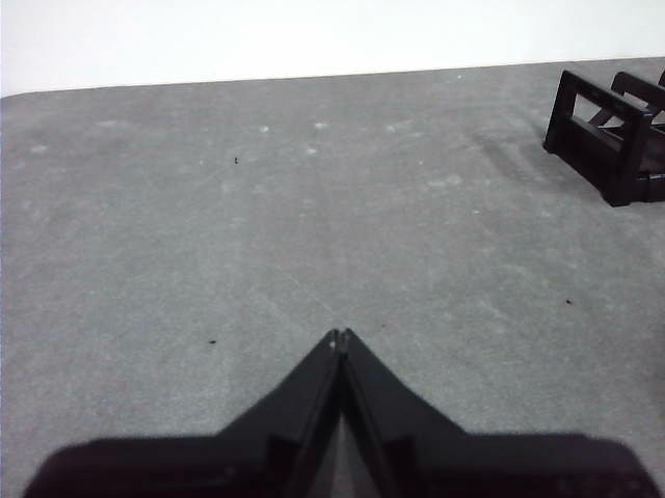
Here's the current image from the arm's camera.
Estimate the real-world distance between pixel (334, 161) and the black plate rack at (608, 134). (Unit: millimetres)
Roughly 245 mm in a straight line.
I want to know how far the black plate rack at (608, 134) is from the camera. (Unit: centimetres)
Depth: 40.7 cm.
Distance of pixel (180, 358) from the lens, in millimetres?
I'd estimate 267 mm.
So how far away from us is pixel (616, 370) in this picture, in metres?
About 0.252 m from the camera.
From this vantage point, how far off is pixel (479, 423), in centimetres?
I'd say 22.9 cm.
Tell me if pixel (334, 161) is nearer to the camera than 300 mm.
No
